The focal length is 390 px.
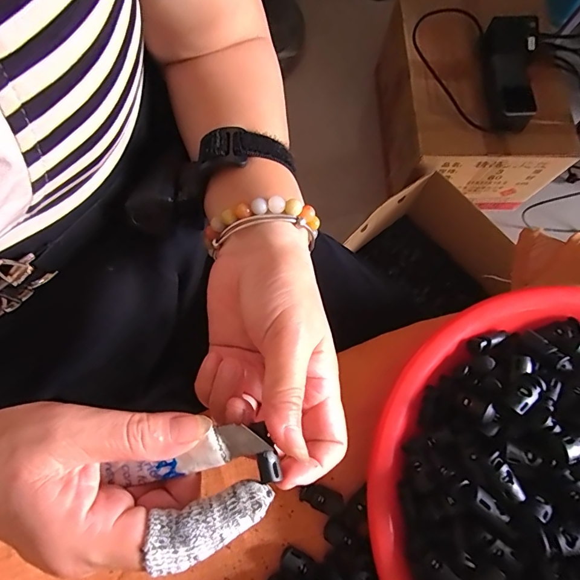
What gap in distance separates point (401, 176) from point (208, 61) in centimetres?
52.9

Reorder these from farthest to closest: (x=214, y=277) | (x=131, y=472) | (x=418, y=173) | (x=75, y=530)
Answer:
(x=418, y=173) → (x=214, y=277) → (x=131, y=472) → (x=75, y=530)

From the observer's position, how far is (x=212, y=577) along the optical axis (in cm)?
23.8

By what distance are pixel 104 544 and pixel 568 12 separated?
4.446 ft

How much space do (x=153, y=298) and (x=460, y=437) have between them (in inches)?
9.41

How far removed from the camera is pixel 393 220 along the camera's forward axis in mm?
793

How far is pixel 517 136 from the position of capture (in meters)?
0.67

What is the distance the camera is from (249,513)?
0.17m

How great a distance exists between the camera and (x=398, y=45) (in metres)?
0.74

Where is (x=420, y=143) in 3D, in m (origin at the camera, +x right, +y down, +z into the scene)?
(0.218, -0.245, 0.651)

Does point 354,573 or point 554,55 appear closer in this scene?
point 354,573

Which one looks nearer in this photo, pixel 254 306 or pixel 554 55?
pixel 254 306

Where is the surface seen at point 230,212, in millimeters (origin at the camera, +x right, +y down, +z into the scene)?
(-34, -45, 224)

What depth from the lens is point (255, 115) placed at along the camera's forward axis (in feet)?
0.84

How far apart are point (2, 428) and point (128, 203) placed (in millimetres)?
138

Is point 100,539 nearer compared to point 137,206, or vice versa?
point 100,539

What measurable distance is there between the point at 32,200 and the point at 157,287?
136mm

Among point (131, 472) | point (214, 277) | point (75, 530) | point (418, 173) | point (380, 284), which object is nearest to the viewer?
point (75, 530)

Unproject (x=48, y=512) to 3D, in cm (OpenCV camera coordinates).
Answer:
(-9.3, 8.5, 14.9)

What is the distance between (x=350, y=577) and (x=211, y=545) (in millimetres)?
111

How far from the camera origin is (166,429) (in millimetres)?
170

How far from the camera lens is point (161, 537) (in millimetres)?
154

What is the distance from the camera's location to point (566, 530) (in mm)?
194
